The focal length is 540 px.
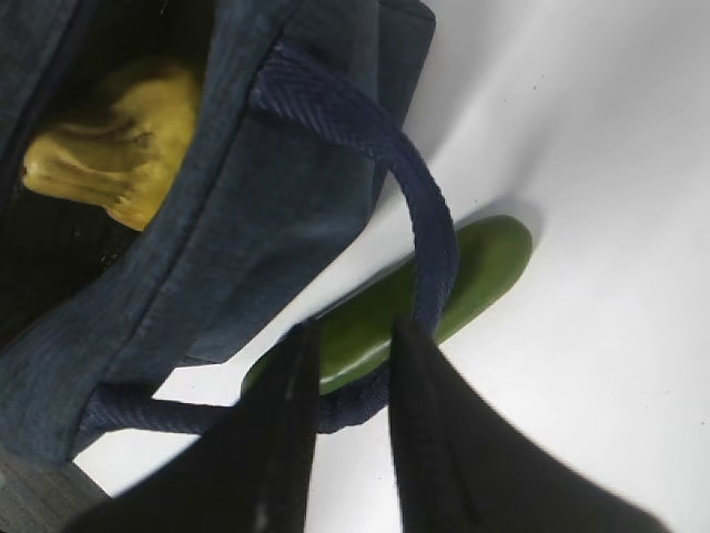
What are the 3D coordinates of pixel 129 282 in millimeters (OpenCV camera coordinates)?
(-60, 10, 143)

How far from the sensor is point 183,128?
0.209 metres

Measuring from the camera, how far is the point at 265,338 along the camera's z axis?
33.0cm

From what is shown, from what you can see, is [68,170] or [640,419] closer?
[68,170]

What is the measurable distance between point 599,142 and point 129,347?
0.747 ft

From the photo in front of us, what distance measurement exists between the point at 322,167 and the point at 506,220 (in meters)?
0.143

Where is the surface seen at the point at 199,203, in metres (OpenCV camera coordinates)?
(-0.039, -0.010, 0.134)

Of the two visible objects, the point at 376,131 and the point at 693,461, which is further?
the point at 693,461

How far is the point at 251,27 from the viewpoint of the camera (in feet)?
0.408

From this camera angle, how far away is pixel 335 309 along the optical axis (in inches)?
11.58

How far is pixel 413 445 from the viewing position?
0.301ft

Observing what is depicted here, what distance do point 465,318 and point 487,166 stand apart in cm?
8.0

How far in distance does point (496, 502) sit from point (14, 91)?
17.5 centimetres

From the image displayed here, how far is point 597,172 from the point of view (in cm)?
26.7

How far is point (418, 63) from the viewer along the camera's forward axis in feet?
0.923

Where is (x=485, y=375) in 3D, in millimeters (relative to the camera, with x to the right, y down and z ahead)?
(68, 69, 290)

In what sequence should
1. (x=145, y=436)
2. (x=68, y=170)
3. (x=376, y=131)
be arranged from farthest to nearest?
1. (x=145, y=436)
2. (x=68, y=170)
3. (x=376, y=131)

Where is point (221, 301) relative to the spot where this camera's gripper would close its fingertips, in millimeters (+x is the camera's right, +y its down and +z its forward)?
(-38, -10, 36)

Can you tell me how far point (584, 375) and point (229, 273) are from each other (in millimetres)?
202

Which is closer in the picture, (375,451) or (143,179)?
(143,179)

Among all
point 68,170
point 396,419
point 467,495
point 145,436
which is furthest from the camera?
point 145,436

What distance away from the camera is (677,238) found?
0.257 metres

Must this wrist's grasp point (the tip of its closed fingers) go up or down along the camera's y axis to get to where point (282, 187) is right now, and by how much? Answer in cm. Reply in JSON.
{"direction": "up", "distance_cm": 4.1}

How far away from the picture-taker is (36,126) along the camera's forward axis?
0.588 ft

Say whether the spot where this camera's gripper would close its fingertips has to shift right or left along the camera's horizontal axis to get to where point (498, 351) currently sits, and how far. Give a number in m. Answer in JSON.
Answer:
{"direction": "right", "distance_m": 0.075}

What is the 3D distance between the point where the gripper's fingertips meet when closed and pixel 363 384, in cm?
8.5

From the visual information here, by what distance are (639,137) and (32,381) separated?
0.868 feet
